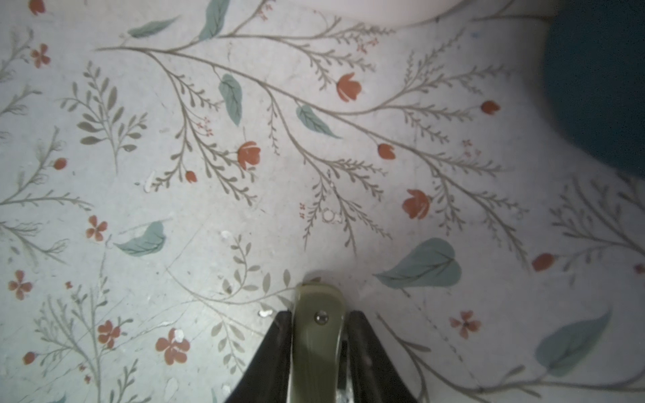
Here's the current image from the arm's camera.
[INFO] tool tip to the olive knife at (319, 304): 12 mm
